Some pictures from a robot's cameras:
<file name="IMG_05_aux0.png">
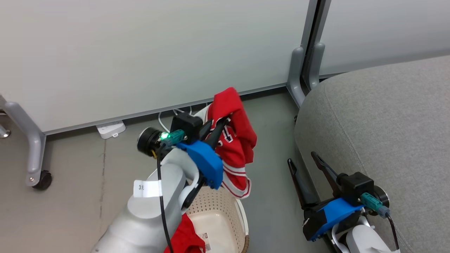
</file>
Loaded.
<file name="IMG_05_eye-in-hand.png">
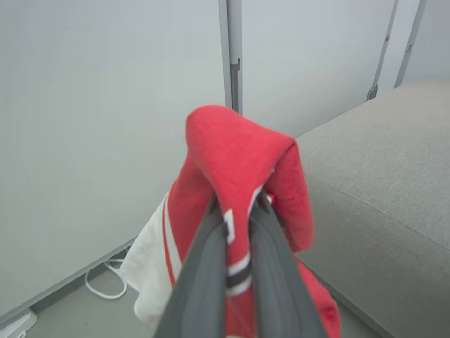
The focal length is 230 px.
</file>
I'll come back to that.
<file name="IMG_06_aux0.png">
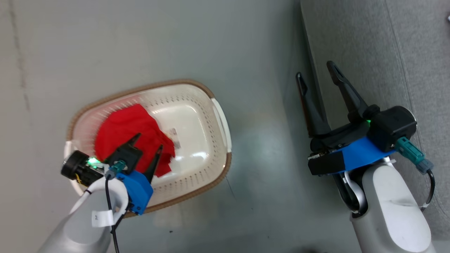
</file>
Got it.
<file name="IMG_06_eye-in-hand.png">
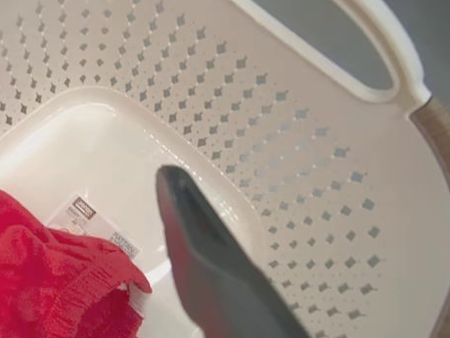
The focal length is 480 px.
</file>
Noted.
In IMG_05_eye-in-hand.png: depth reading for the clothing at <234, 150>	8.5 cm
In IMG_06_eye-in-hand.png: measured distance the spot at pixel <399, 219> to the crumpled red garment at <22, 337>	16.9 cm
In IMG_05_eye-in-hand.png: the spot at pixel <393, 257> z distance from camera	33.7 cm
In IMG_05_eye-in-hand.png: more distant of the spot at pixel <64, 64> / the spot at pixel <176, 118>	the spot at pixel <176, 118>
